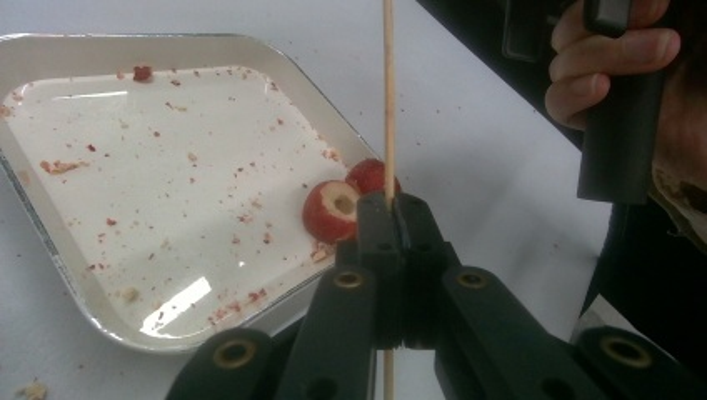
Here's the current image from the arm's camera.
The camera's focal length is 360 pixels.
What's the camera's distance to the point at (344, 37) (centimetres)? About 32.1 centimetres
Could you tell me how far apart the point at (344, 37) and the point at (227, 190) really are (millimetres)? About 215 millimetres
